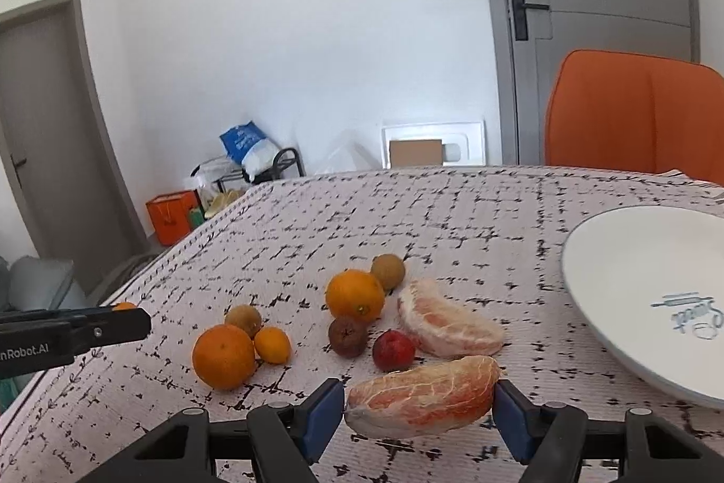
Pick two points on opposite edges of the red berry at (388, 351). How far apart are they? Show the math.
Physical size ≈ 2.5 cm
Endpoints: (372, 351), (415, 351)
Size in pixels = 415 − 372 = 43 px
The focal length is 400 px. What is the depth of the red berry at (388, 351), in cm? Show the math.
Depth = focal length × physical size / size in pixels = 400 × 2.5 / 43 = 23.3 cm
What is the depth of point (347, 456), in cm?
18.7
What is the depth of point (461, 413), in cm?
13.3
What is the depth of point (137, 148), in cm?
206.7
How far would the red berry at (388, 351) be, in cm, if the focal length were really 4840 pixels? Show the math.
Depth = focal length × physical size / size in pixels = 4840 × 2.5 / 43 = 281.4 cm
